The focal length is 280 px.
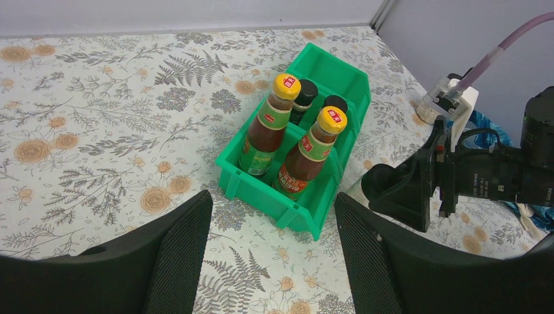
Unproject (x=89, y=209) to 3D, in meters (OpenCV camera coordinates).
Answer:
(-0.252, 0.066, 0.370)

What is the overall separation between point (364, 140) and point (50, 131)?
0.548m

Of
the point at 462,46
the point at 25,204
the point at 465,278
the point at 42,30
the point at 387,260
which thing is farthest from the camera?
the point at 462,46

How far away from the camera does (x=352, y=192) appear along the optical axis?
43.6 cm

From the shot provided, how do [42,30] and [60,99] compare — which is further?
[42,30]

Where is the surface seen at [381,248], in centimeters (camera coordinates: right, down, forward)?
(3.1, 2.7, 8.5)

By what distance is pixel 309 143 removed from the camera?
342 millimetres

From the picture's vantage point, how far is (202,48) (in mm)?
601

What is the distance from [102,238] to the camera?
14.05 inches

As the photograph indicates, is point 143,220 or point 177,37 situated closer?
point 143,220

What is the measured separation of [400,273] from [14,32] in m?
0.690

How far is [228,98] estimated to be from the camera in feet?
1.791

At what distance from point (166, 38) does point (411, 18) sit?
0.691 meters

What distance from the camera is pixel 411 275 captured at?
0.219 feet

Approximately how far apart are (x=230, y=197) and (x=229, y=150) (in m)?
0.079

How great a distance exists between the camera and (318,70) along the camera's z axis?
2.016 feet

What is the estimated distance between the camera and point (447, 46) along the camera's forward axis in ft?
2.492

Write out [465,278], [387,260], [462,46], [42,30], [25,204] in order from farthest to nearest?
1. [462,46]
2. [42,30]
3. [25,204]
4. [387,260]
5. [465,278]

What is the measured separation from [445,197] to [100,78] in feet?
1.842

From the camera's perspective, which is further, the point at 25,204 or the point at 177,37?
the point at 177,37

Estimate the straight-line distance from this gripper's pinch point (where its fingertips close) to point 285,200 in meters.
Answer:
0.225

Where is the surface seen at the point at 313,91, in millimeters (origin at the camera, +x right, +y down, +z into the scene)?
(58, -113, 464)

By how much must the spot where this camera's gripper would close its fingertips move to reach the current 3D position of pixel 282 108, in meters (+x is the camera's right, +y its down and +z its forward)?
(0.007, -0.081, 0.190)

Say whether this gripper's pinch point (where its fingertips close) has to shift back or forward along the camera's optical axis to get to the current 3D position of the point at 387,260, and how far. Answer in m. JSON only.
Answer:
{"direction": "back", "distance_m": 0.069}

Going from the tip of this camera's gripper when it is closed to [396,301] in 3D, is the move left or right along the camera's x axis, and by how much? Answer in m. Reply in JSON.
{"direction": "right", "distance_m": 0.034}

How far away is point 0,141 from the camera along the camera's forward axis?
1.260 feet

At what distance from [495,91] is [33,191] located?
94.7 centimetres
